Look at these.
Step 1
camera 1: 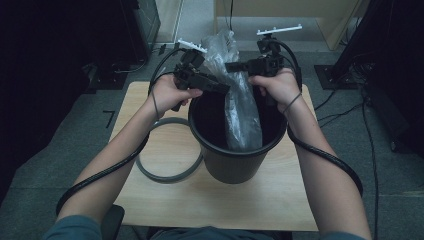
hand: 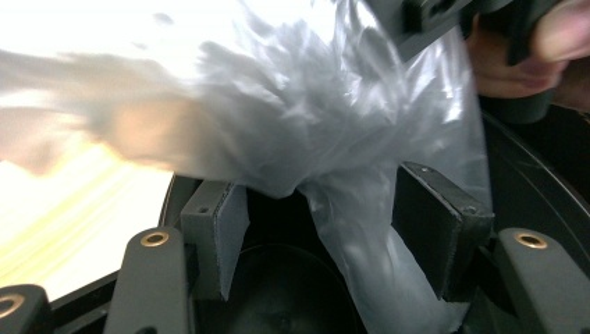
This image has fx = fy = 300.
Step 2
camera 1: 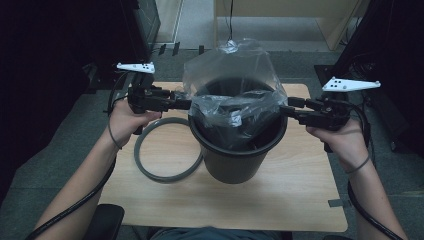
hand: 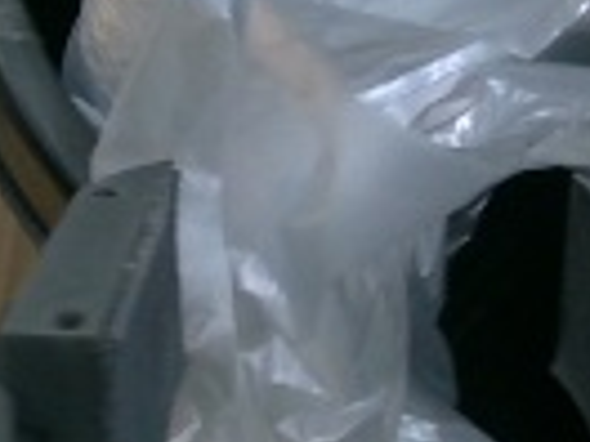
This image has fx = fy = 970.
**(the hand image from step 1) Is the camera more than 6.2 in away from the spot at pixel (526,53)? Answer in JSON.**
{"value": false}

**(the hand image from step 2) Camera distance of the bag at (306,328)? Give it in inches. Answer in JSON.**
{"value_in": 4.1}

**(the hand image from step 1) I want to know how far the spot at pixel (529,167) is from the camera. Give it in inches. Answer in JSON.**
{"value_in": 8.0}

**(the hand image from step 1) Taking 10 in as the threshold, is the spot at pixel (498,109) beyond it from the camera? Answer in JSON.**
{"value": false}

